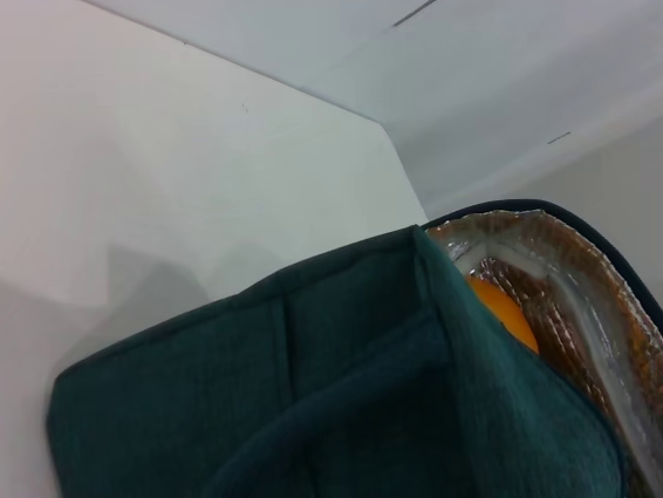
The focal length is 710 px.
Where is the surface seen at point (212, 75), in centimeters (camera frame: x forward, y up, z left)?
(52.0, 12.6, 8.6)

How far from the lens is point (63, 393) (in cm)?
27.3

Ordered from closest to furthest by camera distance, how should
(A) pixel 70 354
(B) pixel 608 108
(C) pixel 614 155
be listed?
(A) pixel 70 354
(B) pixel 608 108
(C) pixel 614 155

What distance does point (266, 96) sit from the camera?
586 millimetres

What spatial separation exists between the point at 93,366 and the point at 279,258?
224 mm

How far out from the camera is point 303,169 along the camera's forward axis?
0.585 meters

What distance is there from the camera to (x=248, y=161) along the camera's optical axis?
51.1cm

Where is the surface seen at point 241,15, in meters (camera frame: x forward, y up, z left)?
(0.497, 0.162, 0.062)

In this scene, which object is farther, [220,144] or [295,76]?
[295,76]

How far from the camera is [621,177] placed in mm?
1338

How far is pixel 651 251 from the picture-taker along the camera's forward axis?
1324 millimetres

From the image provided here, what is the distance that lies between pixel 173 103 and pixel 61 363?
217mm

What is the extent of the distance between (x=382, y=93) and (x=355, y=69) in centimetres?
8.4

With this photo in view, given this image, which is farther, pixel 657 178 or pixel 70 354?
pixel 657 178

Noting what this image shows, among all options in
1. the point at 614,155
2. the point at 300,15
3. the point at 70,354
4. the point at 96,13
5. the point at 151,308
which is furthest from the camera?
the point at 614,155

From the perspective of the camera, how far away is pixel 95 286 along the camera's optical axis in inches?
12.89

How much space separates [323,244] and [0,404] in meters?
0.322

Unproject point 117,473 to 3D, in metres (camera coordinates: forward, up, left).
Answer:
(0.248, -0.078, 0.074)

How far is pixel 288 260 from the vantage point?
49.7 cm

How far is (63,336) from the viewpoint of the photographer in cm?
29.9

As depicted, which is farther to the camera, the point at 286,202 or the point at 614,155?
the point at 614,155

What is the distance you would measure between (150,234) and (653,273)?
1.170 metres

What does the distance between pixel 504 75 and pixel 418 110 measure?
103 mm
